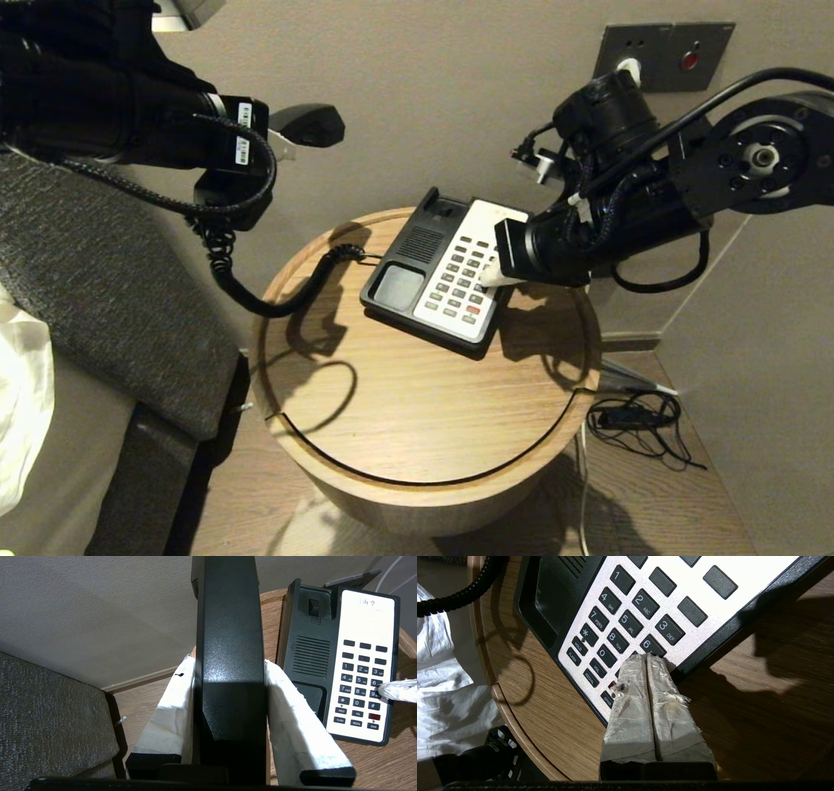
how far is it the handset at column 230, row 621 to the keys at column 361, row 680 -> 10.0 in
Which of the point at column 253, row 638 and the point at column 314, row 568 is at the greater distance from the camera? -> the point at column 314, row 568
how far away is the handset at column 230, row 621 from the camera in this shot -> 4.2 in
